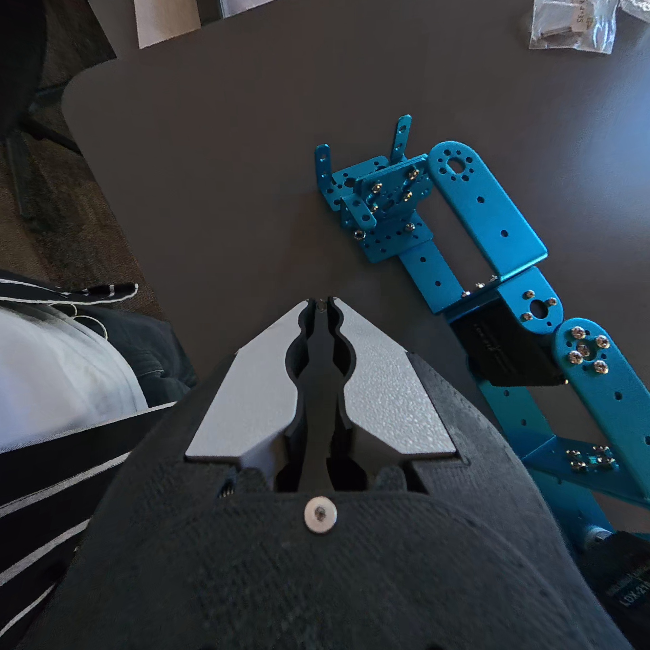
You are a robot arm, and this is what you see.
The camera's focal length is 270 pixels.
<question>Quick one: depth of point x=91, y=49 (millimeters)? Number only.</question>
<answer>1196</answer>
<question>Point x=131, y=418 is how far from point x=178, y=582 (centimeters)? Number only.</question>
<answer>17.9</answer>
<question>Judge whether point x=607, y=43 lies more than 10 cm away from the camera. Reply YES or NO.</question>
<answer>YES</answer>
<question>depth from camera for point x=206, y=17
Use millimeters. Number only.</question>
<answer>483</answer>
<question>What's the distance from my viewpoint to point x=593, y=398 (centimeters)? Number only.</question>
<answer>9.9</answer>
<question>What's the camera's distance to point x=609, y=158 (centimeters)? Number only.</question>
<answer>18.8</answer>
